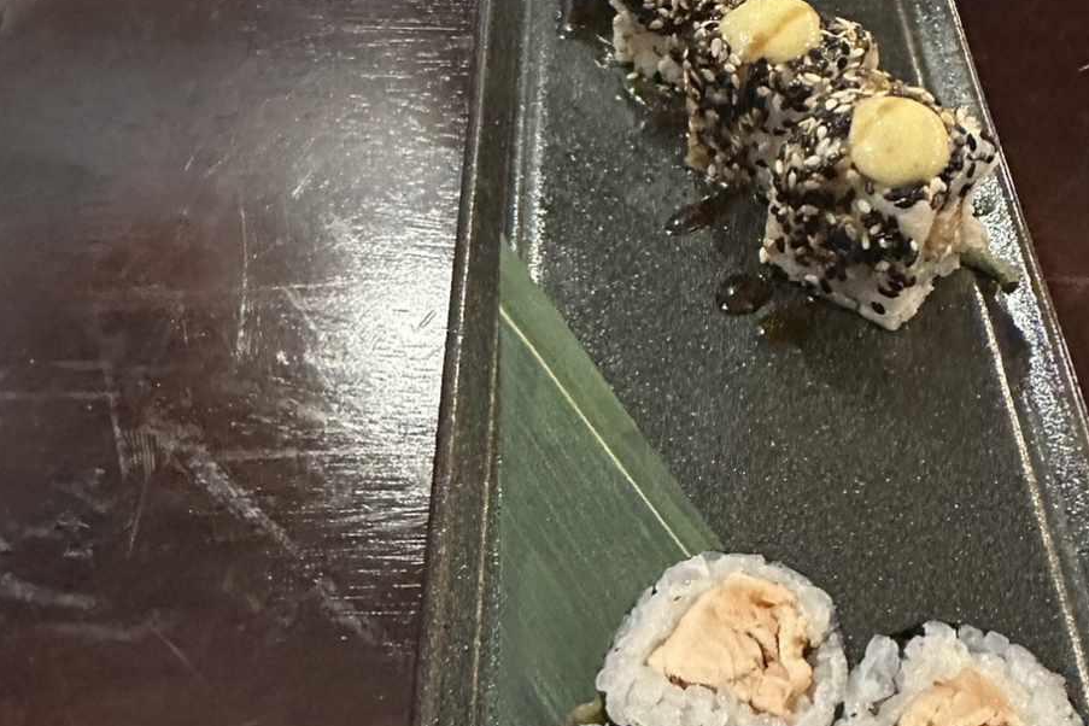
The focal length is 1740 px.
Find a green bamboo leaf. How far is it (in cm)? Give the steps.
Position in the image: (569, 514)
Edge pixels: (509, 251), (569, 714)
Apparent size = √((569 - 509)² + (714 - 251)²) = 467 px
True size ≈ 6.6 cm
Distance = focal length · true size / apparent size = 1740 · 6.6 / 467 = 24.6 cm
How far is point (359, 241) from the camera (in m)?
0.29
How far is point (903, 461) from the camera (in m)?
0.26
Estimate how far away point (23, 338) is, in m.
0.28
